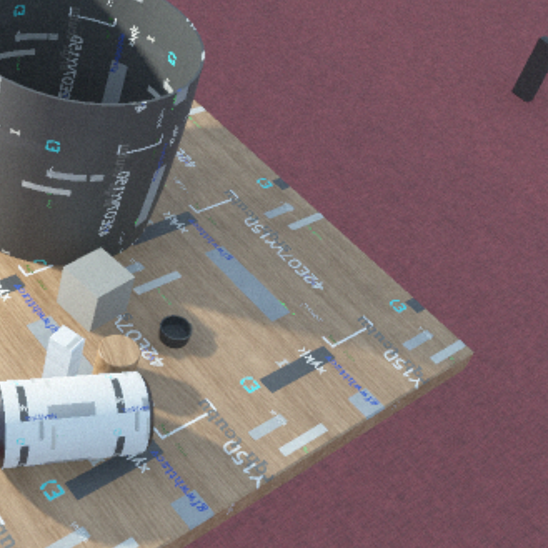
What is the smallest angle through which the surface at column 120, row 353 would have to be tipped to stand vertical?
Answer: 90 deg
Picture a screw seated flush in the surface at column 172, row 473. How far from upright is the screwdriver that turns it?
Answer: 0 deg
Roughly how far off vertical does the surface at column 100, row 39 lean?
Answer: 2 deg
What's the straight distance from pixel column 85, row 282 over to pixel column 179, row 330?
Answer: 0.10 meters
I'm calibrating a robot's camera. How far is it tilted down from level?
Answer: 41 deg
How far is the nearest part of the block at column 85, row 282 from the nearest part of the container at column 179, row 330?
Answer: 0.04 meters
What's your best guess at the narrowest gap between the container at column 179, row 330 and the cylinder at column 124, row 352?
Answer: 0.04 meters
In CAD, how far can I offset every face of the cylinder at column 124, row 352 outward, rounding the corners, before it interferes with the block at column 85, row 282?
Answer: 0.03 meters
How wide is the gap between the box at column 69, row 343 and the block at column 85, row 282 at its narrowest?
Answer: 0.06 meters
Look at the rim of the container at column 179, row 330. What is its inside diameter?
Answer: 0.03 meters
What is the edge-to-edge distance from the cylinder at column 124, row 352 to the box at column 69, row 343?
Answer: 0.02 meters
